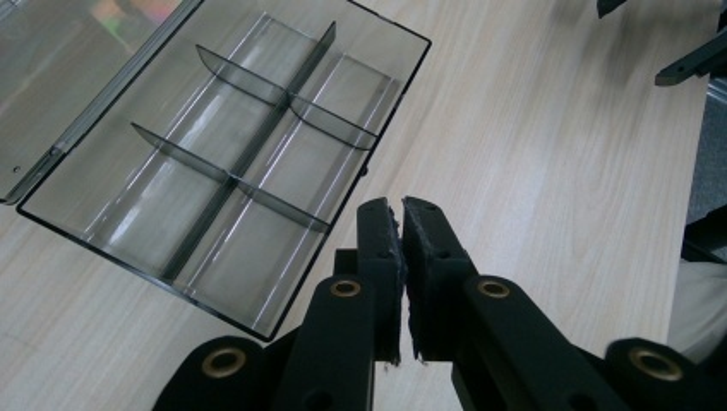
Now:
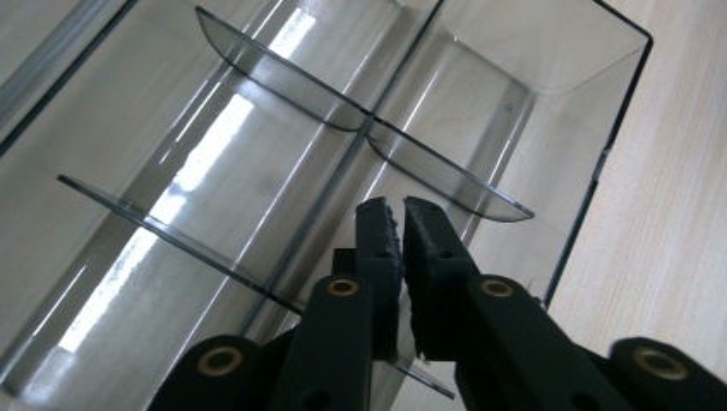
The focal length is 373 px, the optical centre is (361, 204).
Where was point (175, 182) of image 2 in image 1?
[186, 137]
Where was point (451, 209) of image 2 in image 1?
[345, 147]
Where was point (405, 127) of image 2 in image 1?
[317, 104]
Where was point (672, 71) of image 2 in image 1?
[496, 66]
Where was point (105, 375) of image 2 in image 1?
[148, 232]
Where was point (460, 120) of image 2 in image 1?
[351, 99]
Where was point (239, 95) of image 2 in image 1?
[220, 92]
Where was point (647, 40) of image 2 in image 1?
[428, 43]
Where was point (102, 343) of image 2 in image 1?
[146, 216]
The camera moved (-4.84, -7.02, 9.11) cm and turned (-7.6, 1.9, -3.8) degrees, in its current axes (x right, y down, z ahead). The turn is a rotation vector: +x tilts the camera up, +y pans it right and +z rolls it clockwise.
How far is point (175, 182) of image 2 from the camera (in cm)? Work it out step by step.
Match in image 1: (186, 137)
Lens distortion: small
With the camera's turn undone = (186, 137) rotated by (7.6, -1.9, 3.8) degrees = (171, 70)
Parallax in y = 70 - 182 = -112 px
Pixels from centre = 70 - 204 = -134 px
Depth = (focal length · move down - pixels from centre · move ahead) / parallax = (373 · (-7.02) - (-134) · 9.11) / (-112) = (-2618.46 - (-1220.74)) / (-112) = -1397.72 / (-112) = 12.5 cm
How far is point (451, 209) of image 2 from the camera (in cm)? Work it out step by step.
Match in image 1: (345, 147)
Lens distortion: small
With the camera's turn undone = (345, 147) rotated by (7.6, -1.9, 3.8) degrees = (338, 93)
Parallax in y = 93 - 209 = -116 px
Pixels from centre = 93 - 204 = -111 px
Depth = (focal length · move down - pixels from centre · move ahead) / parallax = (373 · (-7.02) - (-111) · 9.11) / (-116) = (-2618.46 - (-1011.21)) / (-116) = -1607.25 / (-116) = 13.9 cm
